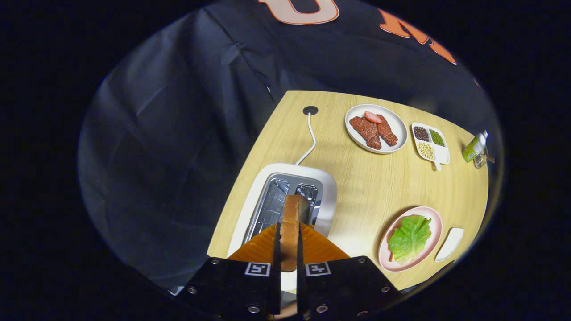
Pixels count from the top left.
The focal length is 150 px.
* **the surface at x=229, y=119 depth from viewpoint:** 72.4 centimetres
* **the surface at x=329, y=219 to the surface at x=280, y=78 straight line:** 83.7 centimetres
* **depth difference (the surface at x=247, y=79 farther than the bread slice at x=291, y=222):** 50.5 centimetres
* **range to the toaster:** 18.8 centimetres
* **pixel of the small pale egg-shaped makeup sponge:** No small pale egg-shaped makeup sponge in view
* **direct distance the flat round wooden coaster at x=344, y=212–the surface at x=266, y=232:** Flat round wooden coaster not visible
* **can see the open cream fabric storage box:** No
